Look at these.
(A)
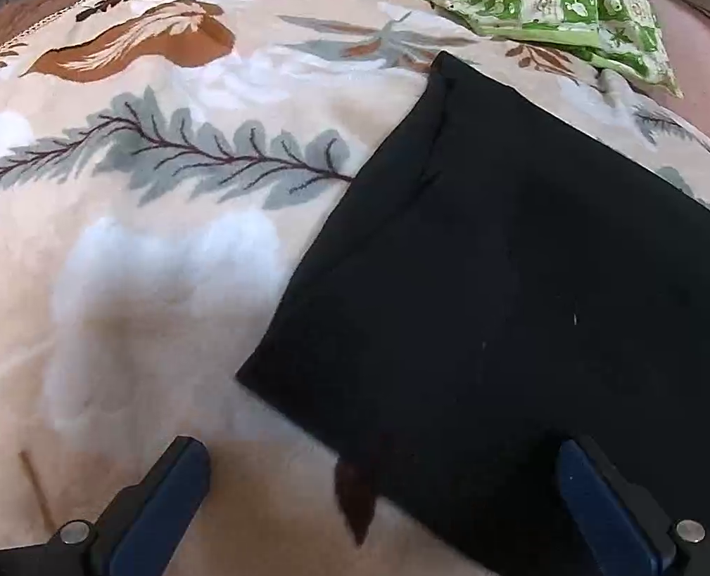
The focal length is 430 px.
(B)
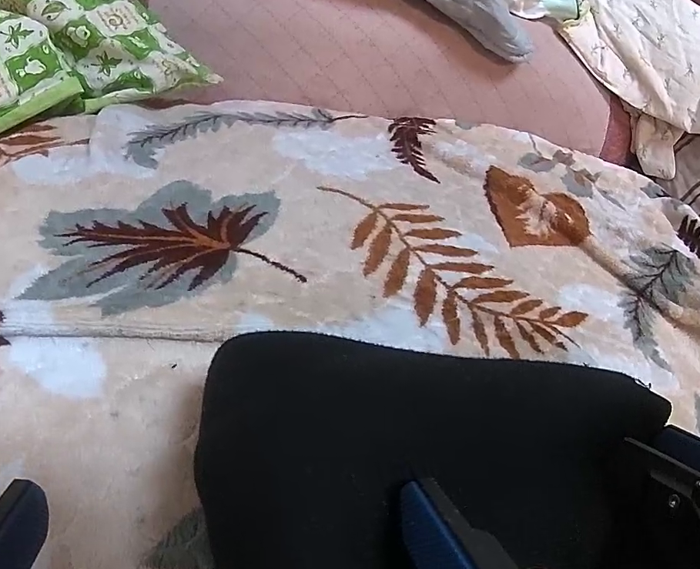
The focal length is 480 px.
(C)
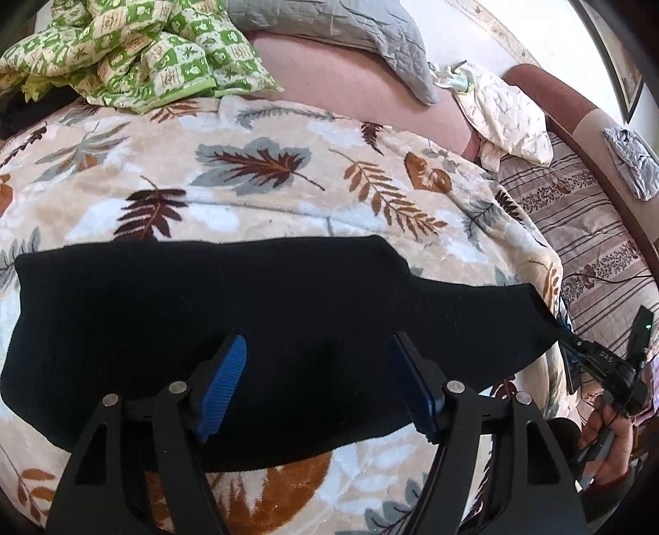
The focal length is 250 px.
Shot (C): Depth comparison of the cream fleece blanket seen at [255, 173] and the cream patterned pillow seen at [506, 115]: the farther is the cream patterned pillow.
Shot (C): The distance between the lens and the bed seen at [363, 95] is 47.6 cm.
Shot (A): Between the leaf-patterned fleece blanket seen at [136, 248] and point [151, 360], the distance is 4.4 cm.
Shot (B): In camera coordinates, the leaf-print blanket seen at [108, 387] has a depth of 16.8 cm.
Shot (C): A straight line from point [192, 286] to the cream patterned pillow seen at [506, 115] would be 84.8 cm long.
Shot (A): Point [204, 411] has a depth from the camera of 11.8 cm.
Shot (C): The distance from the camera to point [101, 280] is 12.1 cm.
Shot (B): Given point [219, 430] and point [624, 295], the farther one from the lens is point [624, 295].
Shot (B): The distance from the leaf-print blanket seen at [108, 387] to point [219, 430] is 6.8 cm.
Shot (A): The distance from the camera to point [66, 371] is 11.1 cm.
